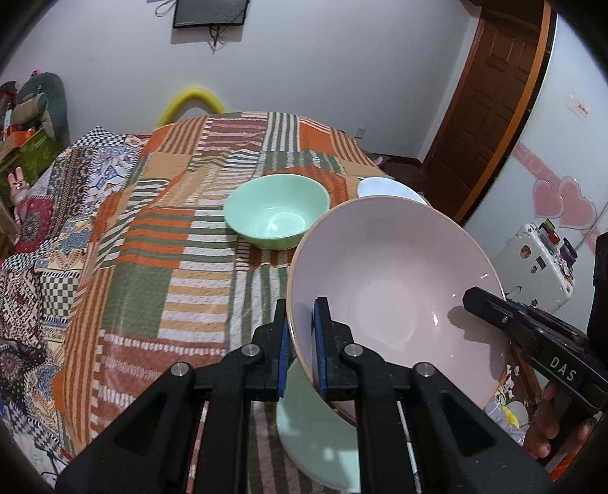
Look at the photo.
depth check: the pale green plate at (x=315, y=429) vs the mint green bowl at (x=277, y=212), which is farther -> Farther: the mint green bowl
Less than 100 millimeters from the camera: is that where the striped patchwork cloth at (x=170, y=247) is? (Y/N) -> N
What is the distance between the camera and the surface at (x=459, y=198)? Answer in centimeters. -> Roughly 168.1 centimeters.
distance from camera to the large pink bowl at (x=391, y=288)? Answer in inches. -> Estimated at 6.3 inches.
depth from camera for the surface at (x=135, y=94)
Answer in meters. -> Roughly 0.869 meters.
